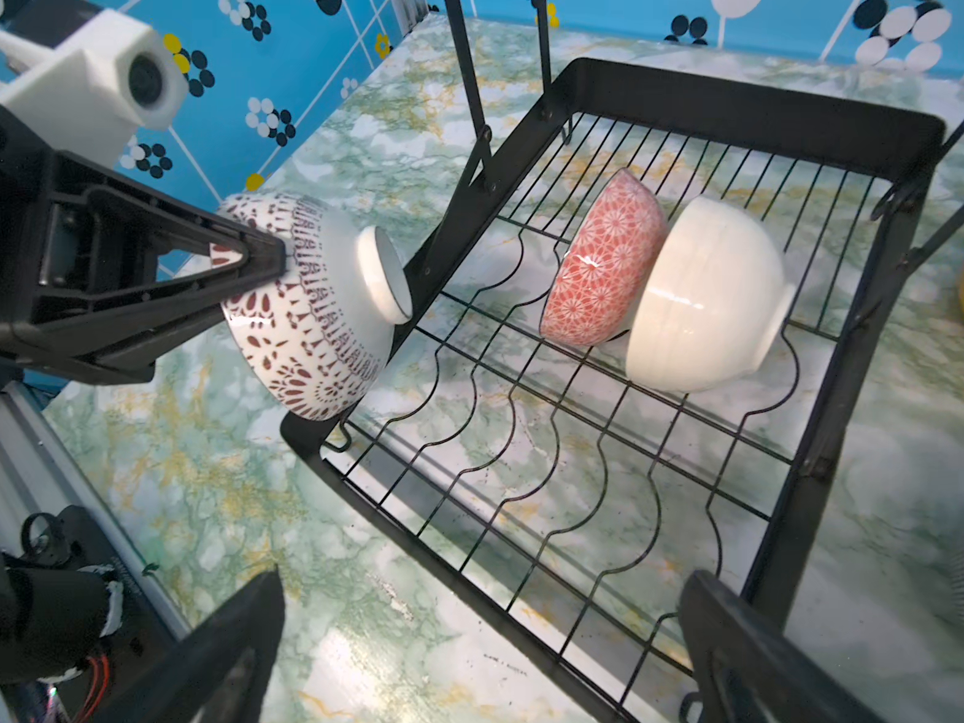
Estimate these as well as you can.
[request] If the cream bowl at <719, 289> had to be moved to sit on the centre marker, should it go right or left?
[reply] Left
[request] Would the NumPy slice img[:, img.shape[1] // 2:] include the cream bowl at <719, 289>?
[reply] Yes
